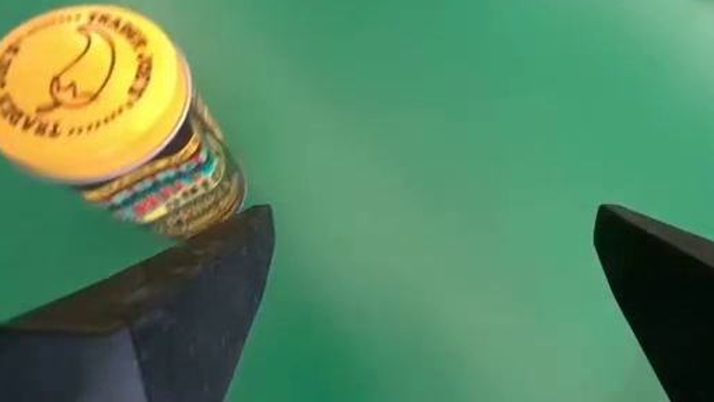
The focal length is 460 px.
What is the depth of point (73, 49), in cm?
12.1
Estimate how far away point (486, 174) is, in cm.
24.0
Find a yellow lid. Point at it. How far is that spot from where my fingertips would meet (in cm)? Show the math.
Where the fingertips would meet: pixel (444, 230), depth: about 10.9 cm
Yellow lid: pixel (84, 84), depth: about 11.8 cm
Forward = object depth - fingertip depth = 11.8 - 10.9 = 0.9 cm
Right of the fingertips: about -9.3 cm
Down from the fingertips: about -3.6 cm
Distance = sqrt(forward^2 + right^2 + down^2) = sqrt(0.9^2 + (-9.3)^2 + (-3.6)^2) = 10.0 cm
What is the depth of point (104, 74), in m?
0.12
